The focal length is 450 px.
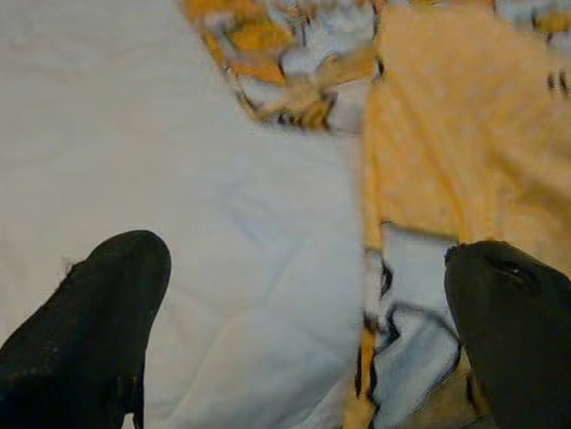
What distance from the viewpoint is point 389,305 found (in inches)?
14.96

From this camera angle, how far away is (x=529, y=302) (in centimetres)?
7.3

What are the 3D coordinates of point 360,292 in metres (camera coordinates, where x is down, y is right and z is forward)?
(0.068, 0.065, 0.387)

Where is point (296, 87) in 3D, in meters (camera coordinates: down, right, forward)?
(-0.163, 0.014, 0.580)

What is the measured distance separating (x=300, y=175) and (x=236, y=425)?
0.249m

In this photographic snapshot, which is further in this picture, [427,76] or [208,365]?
[427,76]

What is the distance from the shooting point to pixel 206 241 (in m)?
0.416

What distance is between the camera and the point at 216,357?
1.158ft

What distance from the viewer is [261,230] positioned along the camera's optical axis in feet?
1.390

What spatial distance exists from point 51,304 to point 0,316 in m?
0.362

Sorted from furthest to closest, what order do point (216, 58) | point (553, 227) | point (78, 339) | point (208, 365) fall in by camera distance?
point (216, 58) > point (553, 227) > point (208, 365) > point (78, 339)

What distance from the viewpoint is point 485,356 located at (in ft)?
0.281

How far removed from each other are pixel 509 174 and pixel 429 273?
131 mm

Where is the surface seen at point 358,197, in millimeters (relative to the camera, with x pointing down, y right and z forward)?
(-16, 73, 450)

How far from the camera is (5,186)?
47.9 centimetres

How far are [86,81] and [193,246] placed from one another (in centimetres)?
38.4

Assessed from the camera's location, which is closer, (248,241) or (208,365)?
(208,365)

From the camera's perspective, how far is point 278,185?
18.32 inches

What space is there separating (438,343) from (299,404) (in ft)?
0.426

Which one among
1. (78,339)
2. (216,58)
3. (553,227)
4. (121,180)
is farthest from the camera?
(216,58)

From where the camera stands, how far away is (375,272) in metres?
0.394

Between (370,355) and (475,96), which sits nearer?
(370,355)

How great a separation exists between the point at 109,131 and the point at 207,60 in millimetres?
200
